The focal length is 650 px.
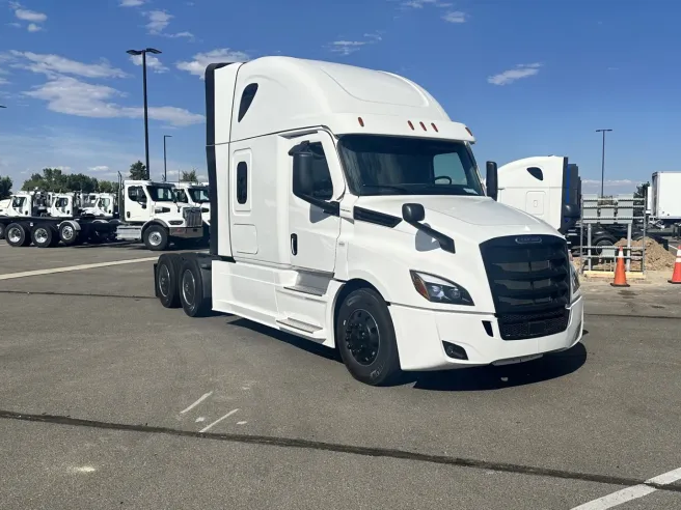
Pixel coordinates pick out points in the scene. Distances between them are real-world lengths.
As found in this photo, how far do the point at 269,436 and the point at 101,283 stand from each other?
410 inches

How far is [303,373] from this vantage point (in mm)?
6399

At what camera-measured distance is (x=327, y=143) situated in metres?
6.35

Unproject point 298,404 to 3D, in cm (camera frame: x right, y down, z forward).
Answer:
(-35, 125, 543)

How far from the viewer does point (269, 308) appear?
7.42 meters

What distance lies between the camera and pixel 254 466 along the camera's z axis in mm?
4183

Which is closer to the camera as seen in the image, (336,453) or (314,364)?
(336,453)

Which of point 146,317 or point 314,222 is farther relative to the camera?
point 146,317

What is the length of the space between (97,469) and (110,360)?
3.04 m

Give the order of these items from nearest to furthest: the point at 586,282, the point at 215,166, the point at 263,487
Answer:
the point at 263,487
the point at 215,166
the point at 586,282

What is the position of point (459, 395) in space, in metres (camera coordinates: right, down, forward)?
(1.04, 1.23, 5.64)

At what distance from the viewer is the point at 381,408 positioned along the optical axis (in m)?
5.31

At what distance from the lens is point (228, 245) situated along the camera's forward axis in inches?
327

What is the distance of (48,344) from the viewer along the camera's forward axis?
792cm

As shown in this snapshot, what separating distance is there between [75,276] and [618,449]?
13890 millimetres

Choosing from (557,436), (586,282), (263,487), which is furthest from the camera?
(586,282)

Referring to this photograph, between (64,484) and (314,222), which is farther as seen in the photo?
(314,222)

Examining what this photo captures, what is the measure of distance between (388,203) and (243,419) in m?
2.29

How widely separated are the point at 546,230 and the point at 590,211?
34.5 feet

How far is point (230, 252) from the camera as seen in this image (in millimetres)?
8301

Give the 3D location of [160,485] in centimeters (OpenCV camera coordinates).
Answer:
(-107, 138, 394)

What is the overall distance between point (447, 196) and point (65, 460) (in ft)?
13.3

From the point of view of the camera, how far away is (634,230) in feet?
78.3
